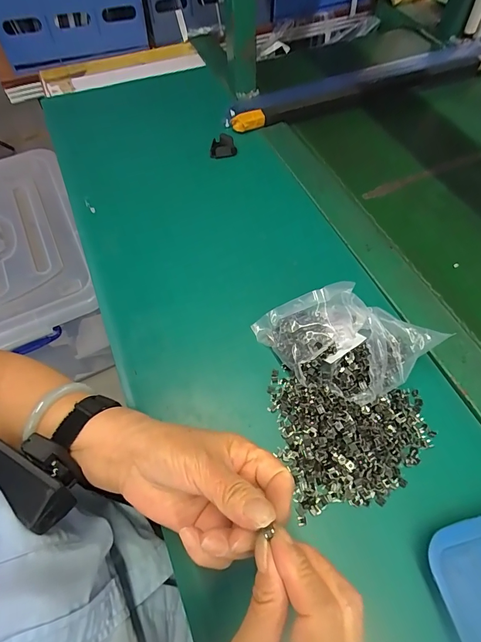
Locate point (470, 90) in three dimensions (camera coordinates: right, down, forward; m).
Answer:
(0.441, -0.441, 0.684)

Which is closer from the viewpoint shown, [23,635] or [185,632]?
[23,635]

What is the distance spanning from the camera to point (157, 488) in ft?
0.781

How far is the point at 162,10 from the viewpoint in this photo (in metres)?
0.672

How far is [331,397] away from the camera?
1.111 feet

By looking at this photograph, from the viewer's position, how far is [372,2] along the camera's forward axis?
2.671ft

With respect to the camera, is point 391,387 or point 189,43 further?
point 189,43

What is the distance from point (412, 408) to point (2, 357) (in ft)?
1.236

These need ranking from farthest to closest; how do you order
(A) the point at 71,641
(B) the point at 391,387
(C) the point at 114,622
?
(B) the point at 391,387, (C) the point at 114,622, (A) the point at 71,641

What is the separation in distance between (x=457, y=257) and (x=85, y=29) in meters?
0.705

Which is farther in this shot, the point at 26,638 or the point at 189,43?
the point at 189,43

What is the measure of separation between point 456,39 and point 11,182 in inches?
44.06

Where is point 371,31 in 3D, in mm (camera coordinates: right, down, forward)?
(294, -652, 804)

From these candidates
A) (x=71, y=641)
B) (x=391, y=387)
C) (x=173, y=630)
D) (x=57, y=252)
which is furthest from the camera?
(x=57, y=252)

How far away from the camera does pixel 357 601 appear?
0.173 m

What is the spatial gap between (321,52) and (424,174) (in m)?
0.489

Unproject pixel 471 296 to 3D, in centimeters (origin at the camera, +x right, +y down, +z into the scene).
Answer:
(27.6, -2.9, 42.8)

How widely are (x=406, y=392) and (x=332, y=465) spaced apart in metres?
0.111

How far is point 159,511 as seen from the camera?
0.793 ft

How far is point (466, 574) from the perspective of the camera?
27.9cm

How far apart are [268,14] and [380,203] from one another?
56.5cm

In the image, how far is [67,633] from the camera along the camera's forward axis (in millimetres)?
214

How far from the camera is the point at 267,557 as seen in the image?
190 mm
